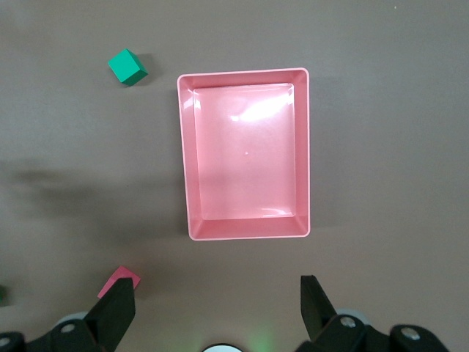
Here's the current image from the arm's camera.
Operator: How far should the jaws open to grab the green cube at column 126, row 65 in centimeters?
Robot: I'd say 5.5 centimetres.
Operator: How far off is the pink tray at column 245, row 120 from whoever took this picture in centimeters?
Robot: It's about 62.3 centimetres away.
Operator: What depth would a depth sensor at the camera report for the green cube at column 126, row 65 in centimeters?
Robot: The green cube at column 126, row 65 sits about 56.6 centimetres away.
